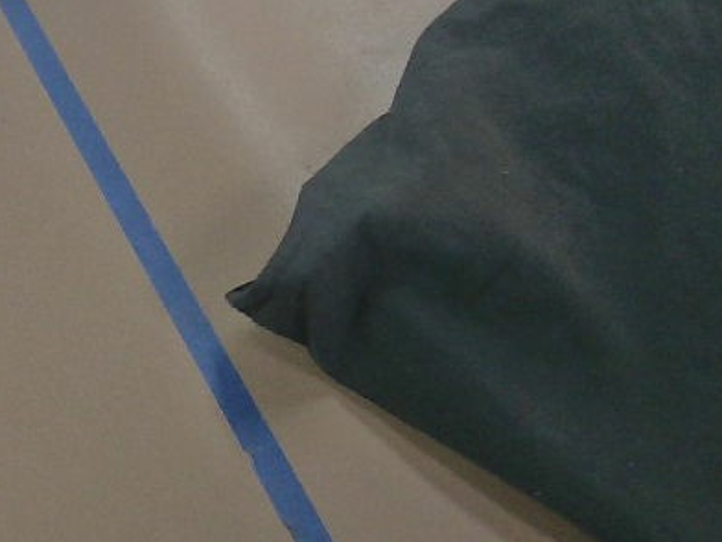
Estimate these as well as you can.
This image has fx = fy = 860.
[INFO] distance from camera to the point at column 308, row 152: 30.8 cm
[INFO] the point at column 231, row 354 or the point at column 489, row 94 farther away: The point at column 489, row 94
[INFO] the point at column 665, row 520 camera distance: 25.8 cm
